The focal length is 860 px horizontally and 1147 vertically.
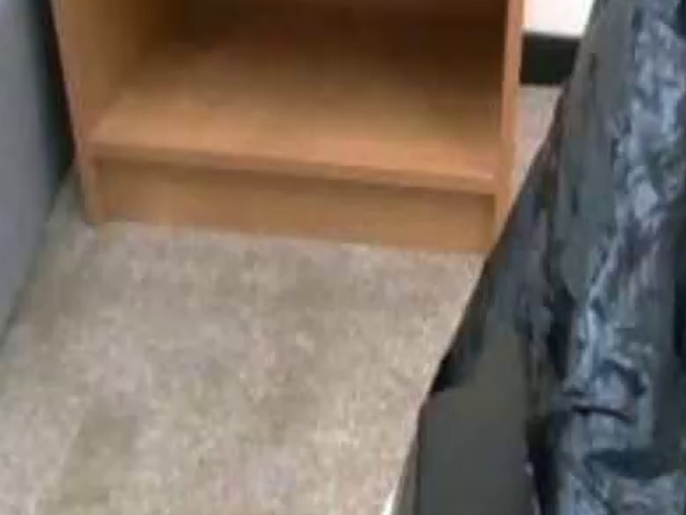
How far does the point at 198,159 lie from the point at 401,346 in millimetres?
232

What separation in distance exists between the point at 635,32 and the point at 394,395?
58.6 cm

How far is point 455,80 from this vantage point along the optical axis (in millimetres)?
892

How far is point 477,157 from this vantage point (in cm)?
78.6

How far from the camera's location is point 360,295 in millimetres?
765

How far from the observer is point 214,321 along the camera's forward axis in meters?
0.747

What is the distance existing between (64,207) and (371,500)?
41.5cm

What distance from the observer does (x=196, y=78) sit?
901mm

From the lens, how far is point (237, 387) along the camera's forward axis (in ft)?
2.263

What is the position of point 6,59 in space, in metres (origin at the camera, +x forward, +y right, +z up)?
(0.743, -0.264, 0.116)

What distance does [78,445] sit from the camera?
65.2 centimetres

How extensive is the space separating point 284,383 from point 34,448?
18.3 cm

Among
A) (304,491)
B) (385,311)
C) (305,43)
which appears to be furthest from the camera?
(305,43)

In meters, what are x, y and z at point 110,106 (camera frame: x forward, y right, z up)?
(0.853, -0.212, 0.103)

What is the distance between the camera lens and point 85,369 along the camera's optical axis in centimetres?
70.8

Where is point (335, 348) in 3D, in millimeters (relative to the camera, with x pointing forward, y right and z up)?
(720, -4, -57)

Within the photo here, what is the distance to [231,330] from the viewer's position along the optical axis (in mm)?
739

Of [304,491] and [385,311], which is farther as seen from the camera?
[385,311]

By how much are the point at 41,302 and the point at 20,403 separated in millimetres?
101

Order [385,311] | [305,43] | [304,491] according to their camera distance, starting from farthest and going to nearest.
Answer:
1. [305,43]
2. [385,311]
3. [304,491]

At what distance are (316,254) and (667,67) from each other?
712mm

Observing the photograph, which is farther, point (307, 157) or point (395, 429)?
point (307, 157)

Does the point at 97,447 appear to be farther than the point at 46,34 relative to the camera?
No
